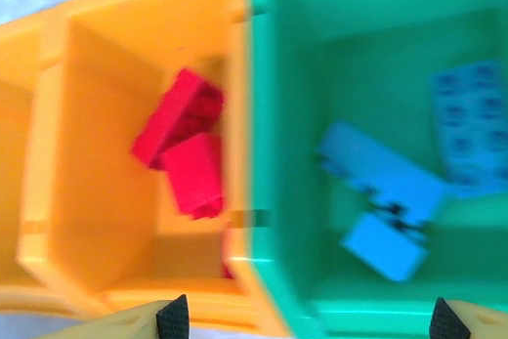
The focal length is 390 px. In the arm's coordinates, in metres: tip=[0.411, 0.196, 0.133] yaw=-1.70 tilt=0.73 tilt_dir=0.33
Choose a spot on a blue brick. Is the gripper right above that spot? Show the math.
Blue brick: at (385, 248)
Where the gripper would land: (379, 285)
Error right in the picture ≈ 0.004 m
Error up in the picture ≈ 0.017 m
Picture right, in the arm's axes = (cos(yaw), sin(yaw)) = (cos(-1.70), sin(-1.70)) = (-0.129, -0.992)
Picture up, in the arm's axes = (-sin(yaw), cos(yaw)) = (0.992, -0.129)
Move = error right × picture right + error up × picture up = 0.004 × (-0.129, -0.992) + 0.017 × (0.992, -0.129) = (0.016, -0.006) m
Target = tip + move = (0.411, 0.196) + (0.016, -0.006) = (0.427, 0.190) m
Length of the move = √(0.016² + (-0.006)²) = 0.017 m
Lined up (within 0.02 m)? 0.017 < 0.02, so yes
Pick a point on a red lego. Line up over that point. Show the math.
Red lego: at (187, 111)
Where the gripper would land: (379, 285)
Error right in the picture ≈ -0.110 m
Error up in the picture ≈ 0.098 m
Picture right, in the arm's axes = (cos(yaw), sin(yaw)) = (cos(-1.70), sin(-1.70)) = (-0.129, -0.992)
Picture up, in the arm's axes = (-sin(yaw), cos(yaw)) = (0.992, -0.129)
Move = error right × picture right + error up × picture up = -0.110 × (-0.129, -0.992) + 0.098 × (0.992, -0.129) = (0.111, 0.096) m
Target = tip + move = (0.411, 0.196) + (0.111, 0.096) = (0.522, 0.292) m
Length of the move = √(0.111² + 0.096²) = 0.147 m
Lined up before moving (within 0.02 m)? 0.147 ≥ 0.02, so no
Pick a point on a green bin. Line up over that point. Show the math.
Green bin: at (362, 16)
Where the gripper would land: (379, 285)
Error right in the picture ≈ -0.004 m
Error up in the picture ≈ 0.143 m
Picture right, in the arm's axes = (cos(yaw), sin(yaw)) = (cos(-1.70), sin(-1.70)) = (-0.129, -0.992)
Picture up, in the arm's axes = (-sin(yaw), cos(yaw)) = (0.992, -0.129)
Move = error right × picture right + error up × picture up = -0.004 × (-0.129, -0.992) + 0.143 × (0.992, -0.129) = (0.142, -0.014) m
Target = tip + move = (0.411, 0.196) + (0.142, -0.014) = (0.553, 0.182) m
Length of the move = √(0.142² + (-0.014)²) = 0.143 m
Lined up before moving (within 0.02 m)? 0.143 ≥ 0.02, so no
